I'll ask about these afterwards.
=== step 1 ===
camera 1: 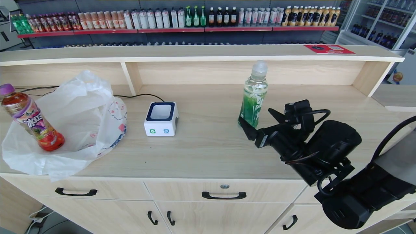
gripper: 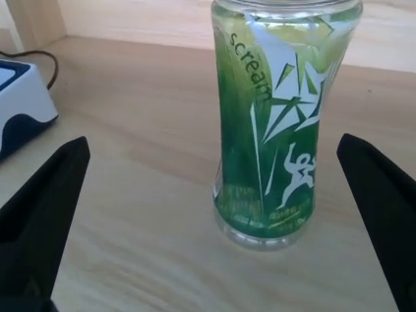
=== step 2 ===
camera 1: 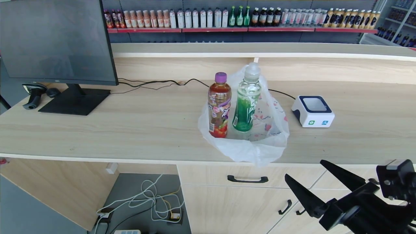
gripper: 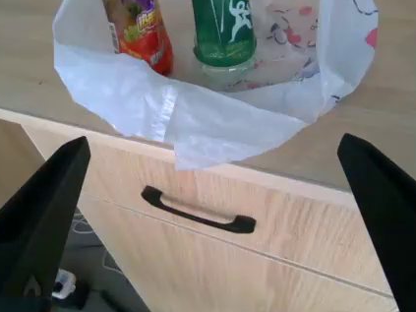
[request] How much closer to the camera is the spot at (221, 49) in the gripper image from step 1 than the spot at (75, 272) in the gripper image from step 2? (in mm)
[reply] 1072mm
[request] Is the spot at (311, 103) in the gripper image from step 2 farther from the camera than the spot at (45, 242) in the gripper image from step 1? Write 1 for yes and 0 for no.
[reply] 1
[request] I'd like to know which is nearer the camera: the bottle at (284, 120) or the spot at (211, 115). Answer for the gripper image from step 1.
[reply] the bottle at (284, 120)
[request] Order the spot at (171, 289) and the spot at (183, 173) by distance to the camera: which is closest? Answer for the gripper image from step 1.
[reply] the spot at (171, 289)
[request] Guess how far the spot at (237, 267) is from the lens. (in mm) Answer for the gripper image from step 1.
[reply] 222mm
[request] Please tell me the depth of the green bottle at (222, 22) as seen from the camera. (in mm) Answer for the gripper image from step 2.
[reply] 305mm
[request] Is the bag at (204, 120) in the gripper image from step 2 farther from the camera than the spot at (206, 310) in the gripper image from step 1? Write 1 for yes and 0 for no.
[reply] 1
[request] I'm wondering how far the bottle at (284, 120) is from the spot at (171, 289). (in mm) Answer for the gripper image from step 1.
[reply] 132mm
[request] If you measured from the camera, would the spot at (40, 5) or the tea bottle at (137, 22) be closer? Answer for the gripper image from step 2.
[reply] the tea bottle at (137, 22)
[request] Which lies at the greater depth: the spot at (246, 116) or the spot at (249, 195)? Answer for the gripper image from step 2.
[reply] the spot at (249, 195)
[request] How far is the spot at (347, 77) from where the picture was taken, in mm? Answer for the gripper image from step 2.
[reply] 264mm
